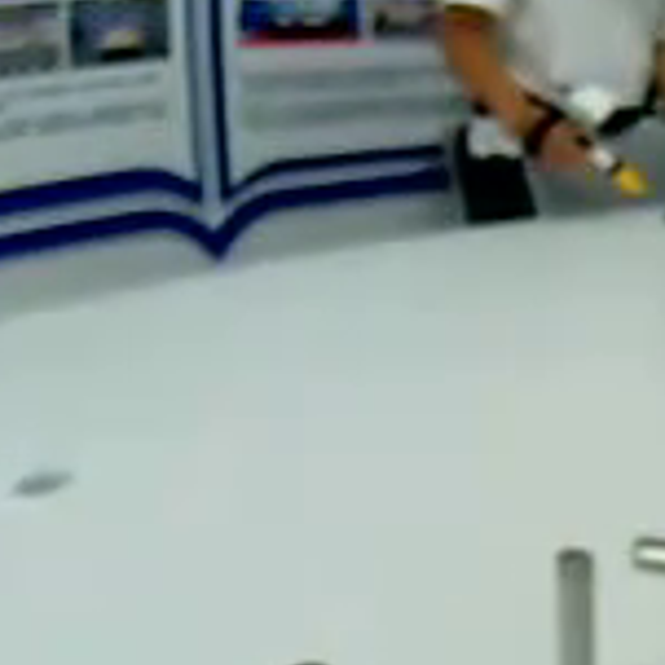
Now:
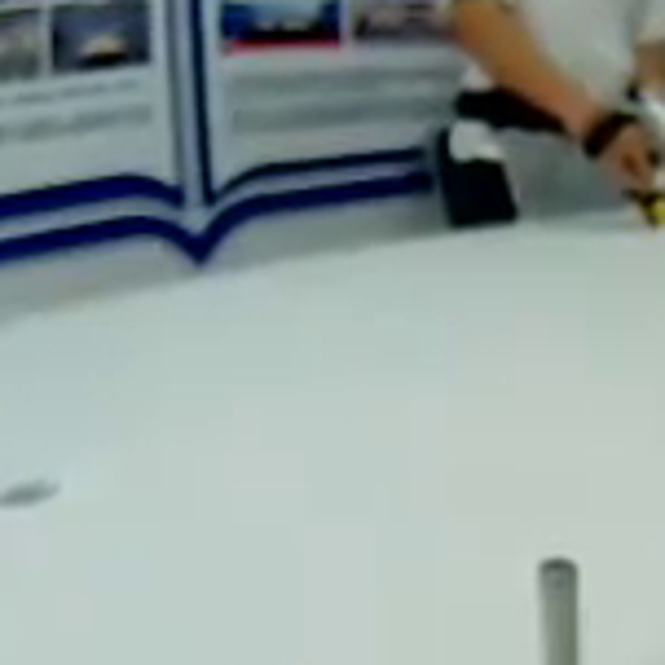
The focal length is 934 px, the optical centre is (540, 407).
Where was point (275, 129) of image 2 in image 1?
[293, 125]
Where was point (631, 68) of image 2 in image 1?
[651, 66]
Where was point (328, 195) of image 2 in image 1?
[345, 191]
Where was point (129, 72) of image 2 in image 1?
[147, 66]
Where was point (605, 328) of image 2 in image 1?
[622, 324]
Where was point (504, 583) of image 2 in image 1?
[519, 574]
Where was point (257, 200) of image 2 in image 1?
[274, 195]
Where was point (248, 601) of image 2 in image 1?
[263, 590]
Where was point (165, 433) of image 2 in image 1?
[181, 424]
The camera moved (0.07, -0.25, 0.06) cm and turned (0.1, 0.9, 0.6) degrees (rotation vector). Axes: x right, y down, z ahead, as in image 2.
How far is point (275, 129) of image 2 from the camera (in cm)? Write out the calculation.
Same point in image 1: (293, 125)
Lens distortion: too large to triangulate
Estimated depth ≈ 226.5 cm
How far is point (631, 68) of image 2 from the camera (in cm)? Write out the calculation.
Same point in image 1: (651, 66)
Lens distortion: too large to triangulate
Estimated depth ≈ 157.2 cm
